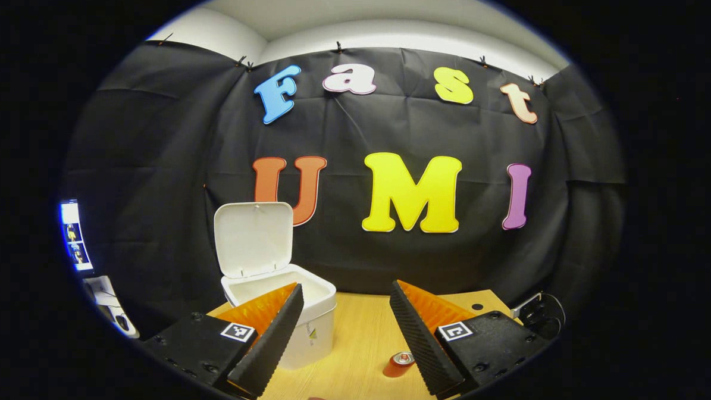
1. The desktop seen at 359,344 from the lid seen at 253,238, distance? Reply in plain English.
The distance is about 0.453 meters.
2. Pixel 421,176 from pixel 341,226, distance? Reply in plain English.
The distance is about 0.343 meters.
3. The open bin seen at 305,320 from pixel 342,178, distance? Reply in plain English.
The distance is about 0.514 meters.
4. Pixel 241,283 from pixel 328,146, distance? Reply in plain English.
The distance is about 0.574 meters.
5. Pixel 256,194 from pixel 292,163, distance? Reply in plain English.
The distance is about 0.216 meters.
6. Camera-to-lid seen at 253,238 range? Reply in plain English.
Approximately 0.369 meters.
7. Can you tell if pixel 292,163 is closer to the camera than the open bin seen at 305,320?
no
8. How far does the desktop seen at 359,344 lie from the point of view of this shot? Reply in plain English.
0.404 meters.
